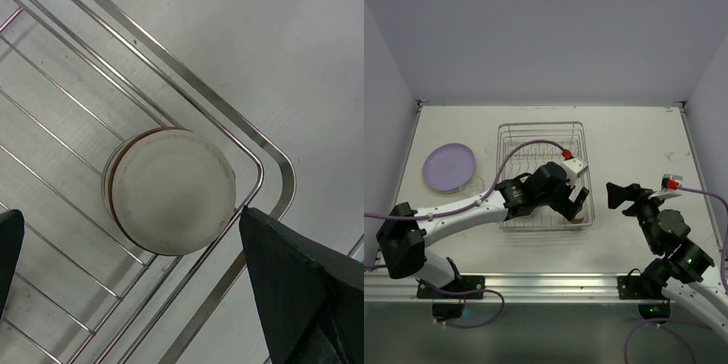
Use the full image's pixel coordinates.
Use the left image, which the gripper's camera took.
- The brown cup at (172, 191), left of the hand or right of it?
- It's right for the brown cup at (172, 191).
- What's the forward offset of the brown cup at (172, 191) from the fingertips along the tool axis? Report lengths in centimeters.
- 2.8 cm.
